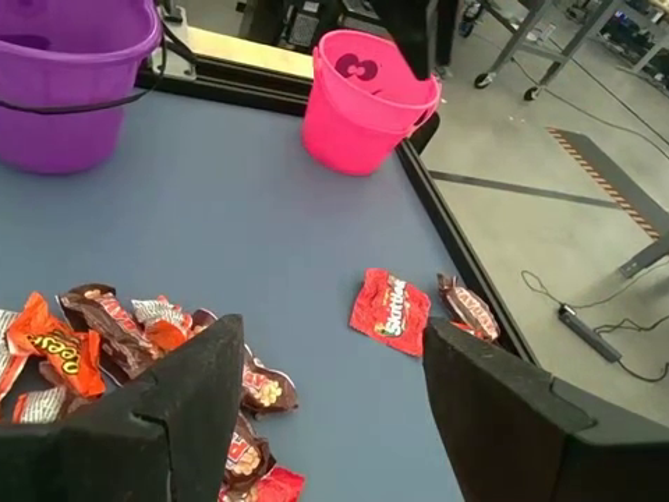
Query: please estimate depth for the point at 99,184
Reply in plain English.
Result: The range from the camera to the point at 99,184 is 15.2 inches.
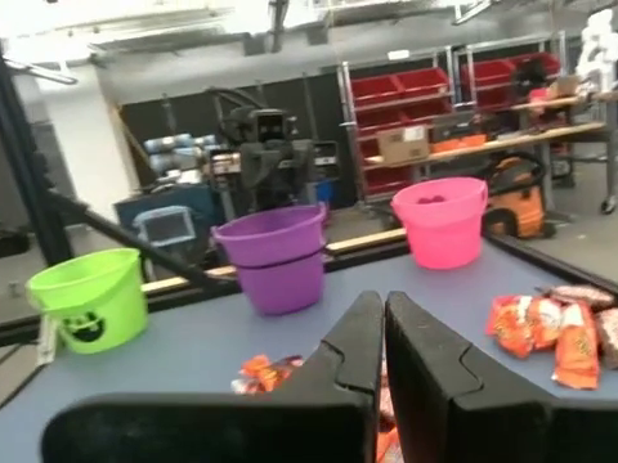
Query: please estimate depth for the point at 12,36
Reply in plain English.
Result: The range from the camera to the point at 12,36 is 174.9 inches.
